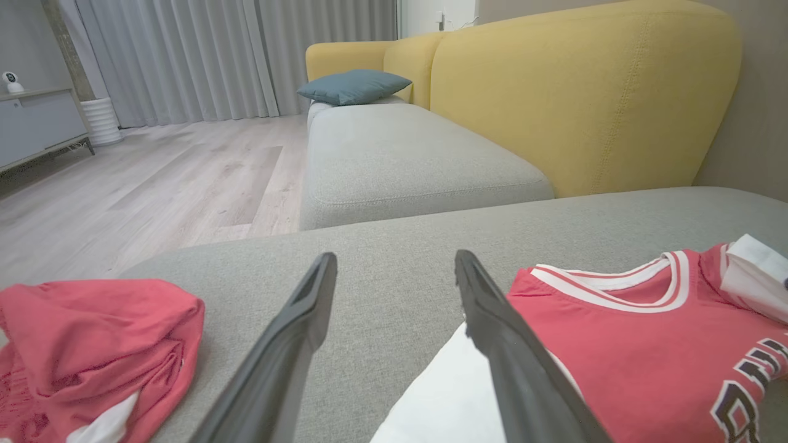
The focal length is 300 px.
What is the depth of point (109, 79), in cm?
286.8
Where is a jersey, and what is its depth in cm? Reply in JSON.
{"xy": [671, 357], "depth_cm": 17.5}
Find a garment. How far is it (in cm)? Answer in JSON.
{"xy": [102, 334], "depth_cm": 19.3}
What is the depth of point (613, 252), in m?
0.32
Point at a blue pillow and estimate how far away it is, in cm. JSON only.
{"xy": [357, 87], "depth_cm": 154.2}
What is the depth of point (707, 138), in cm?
60.7
